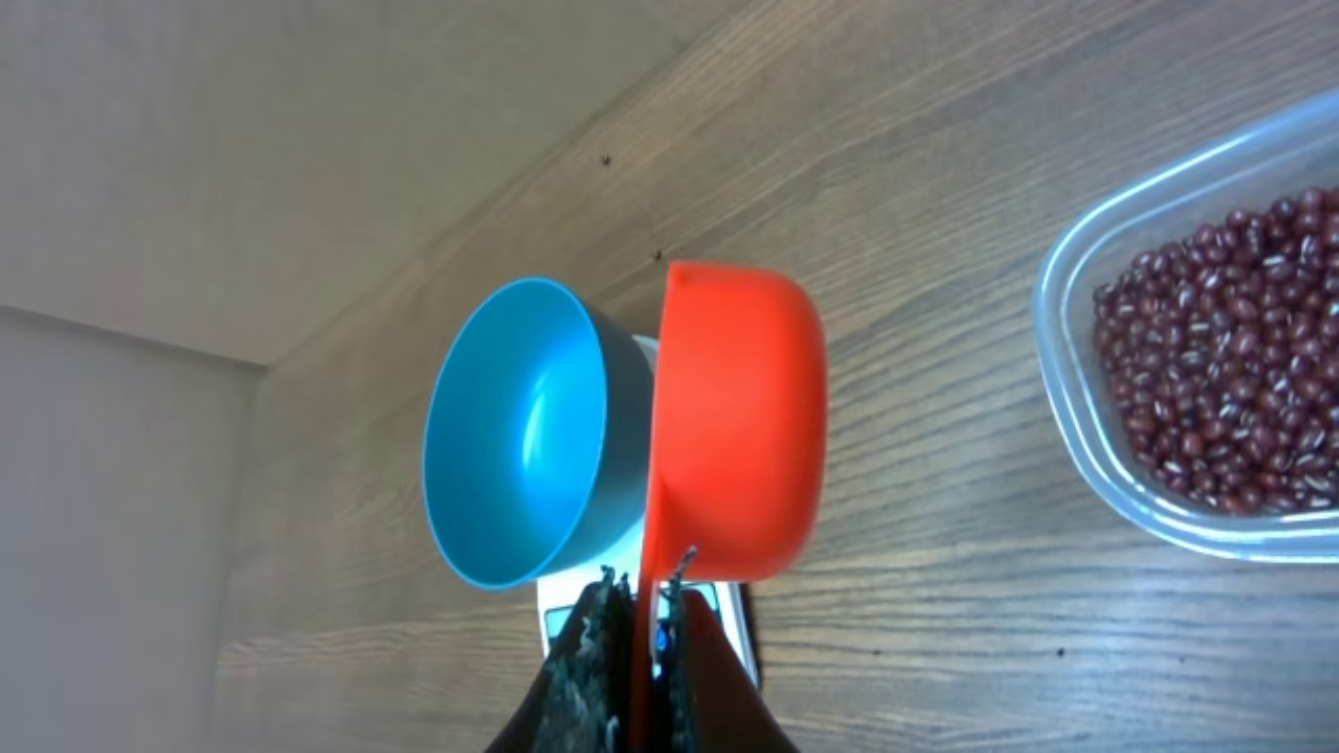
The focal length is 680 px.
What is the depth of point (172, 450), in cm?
88.8
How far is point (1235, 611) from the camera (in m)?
0.229
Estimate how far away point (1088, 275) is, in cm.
23.0
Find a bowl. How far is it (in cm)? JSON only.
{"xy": [1277, 160], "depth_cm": 19.7}
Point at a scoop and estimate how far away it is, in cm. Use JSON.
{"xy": [741, 379], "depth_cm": 10.2}
